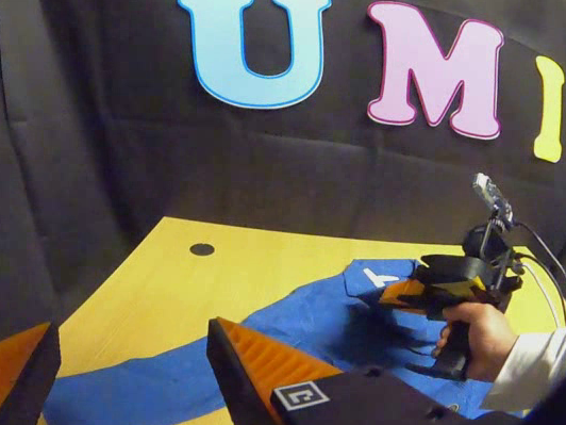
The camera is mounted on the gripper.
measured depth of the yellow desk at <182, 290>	58 centimetres
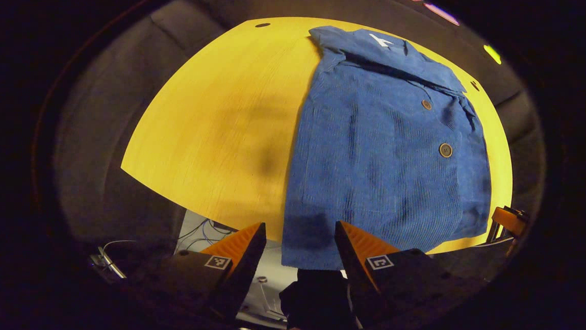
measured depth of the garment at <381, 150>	19 centimetres
